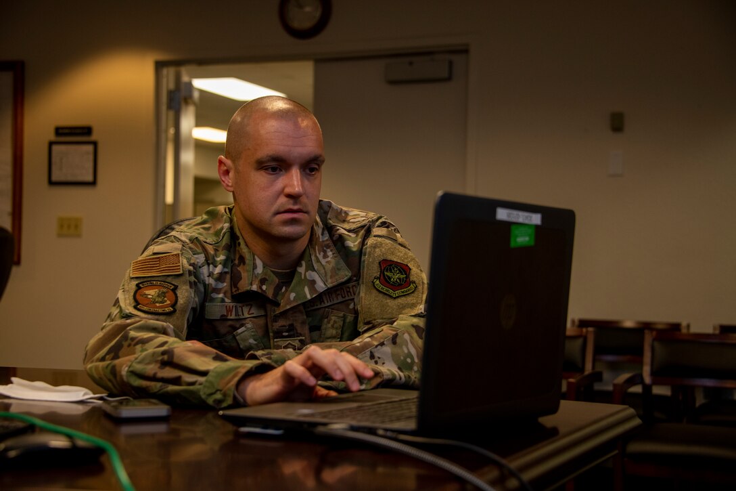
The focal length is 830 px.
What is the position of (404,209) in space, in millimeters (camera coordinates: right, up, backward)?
(208, 202, -4664)

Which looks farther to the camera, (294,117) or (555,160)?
(555,160)

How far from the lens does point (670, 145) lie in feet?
13.7

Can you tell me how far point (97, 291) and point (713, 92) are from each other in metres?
3.70

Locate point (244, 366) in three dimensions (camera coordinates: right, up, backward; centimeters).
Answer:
(-17, -17, -117)

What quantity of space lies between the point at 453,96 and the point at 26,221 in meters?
2.80

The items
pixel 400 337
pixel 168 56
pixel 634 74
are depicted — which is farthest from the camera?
pixel 168 56

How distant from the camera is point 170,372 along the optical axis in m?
1.22

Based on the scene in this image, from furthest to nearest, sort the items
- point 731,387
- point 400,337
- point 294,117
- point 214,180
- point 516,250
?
point 214,180
point 731,387
point 294,117
point 400,337
point 516,250

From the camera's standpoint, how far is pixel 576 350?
3.29 m

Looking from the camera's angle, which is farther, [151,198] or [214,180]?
[214,180]

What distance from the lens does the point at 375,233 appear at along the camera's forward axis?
6.13ft

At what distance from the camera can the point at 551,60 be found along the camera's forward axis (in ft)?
14.3

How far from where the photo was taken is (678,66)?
4.18 metres

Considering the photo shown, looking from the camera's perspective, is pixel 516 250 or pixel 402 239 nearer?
pixel 516 250

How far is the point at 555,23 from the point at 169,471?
13.1ft

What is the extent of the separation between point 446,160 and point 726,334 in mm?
2017

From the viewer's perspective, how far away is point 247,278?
5.75 feet

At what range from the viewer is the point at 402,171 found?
15.4 ft

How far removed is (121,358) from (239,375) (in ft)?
0.80

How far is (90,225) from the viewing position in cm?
516

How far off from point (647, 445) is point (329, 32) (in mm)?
3062

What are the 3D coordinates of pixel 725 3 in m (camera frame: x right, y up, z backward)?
(1.77, 1.20, -4.11)
